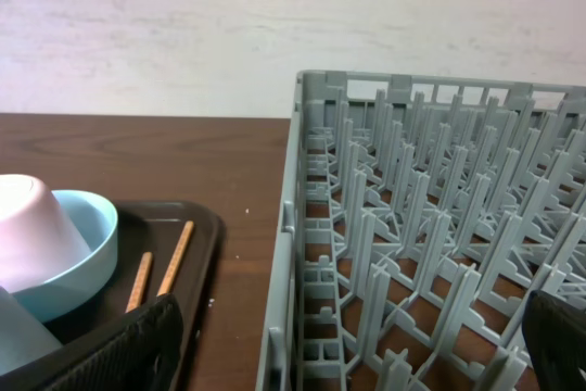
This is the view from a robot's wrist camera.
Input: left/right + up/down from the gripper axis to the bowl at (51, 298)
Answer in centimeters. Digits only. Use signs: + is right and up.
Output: (-20.4, -9.6)
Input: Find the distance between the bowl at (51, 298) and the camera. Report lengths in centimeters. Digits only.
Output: 24.3
